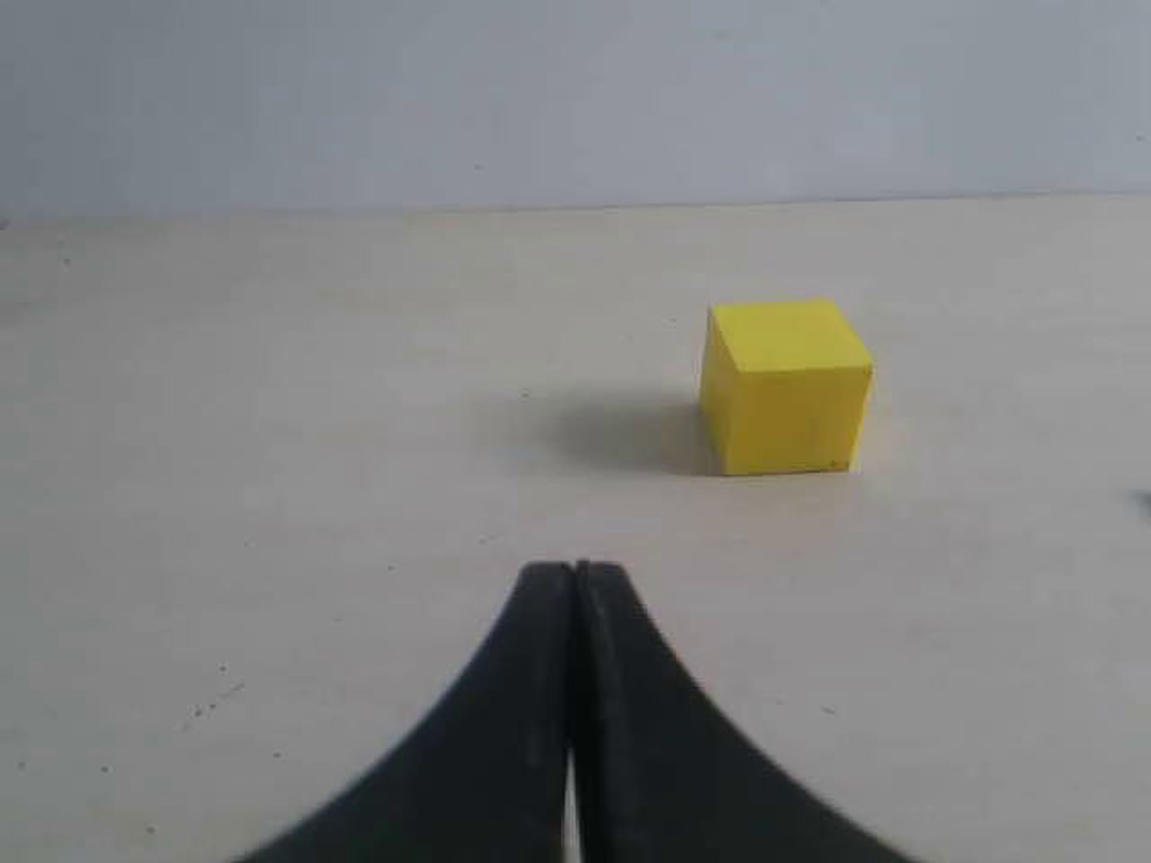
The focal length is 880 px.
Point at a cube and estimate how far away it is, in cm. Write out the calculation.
Pixel: (785, 383)
Endpoints: (784, 302), (791, 473)
Apparent span = √((791 - 784)² + (473 - 302)²) = 171 px
Real span ≈ 8.0 cm
Depth = focal length · real span / apparent span = 880 · 8.0 / 171 = 41.2 cm
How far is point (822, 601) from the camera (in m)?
0.347
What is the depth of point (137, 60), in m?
0.599
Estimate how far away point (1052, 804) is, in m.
0.278
